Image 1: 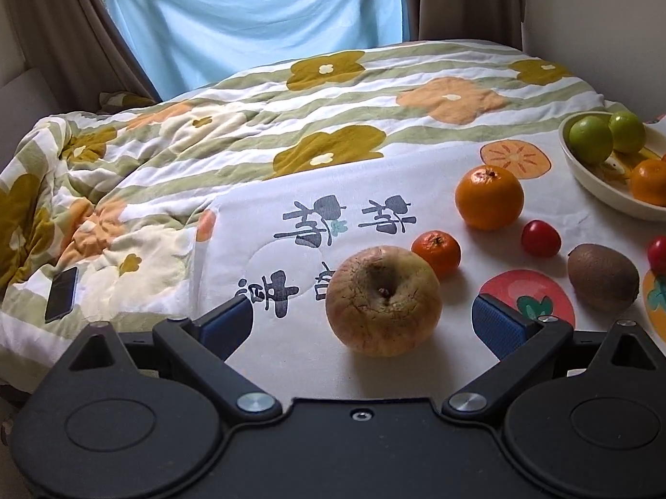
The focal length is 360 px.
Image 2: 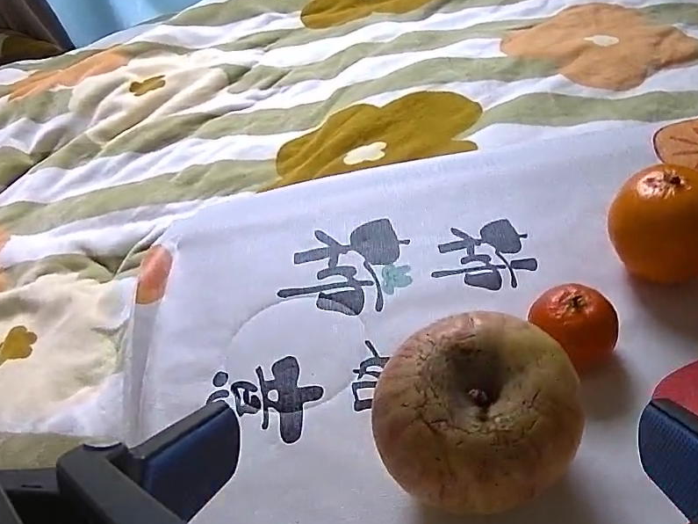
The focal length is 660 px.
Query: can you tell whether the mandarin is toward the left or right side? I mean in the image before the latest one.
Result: right
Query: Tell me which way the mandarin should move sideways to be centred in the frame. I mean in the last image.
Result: left
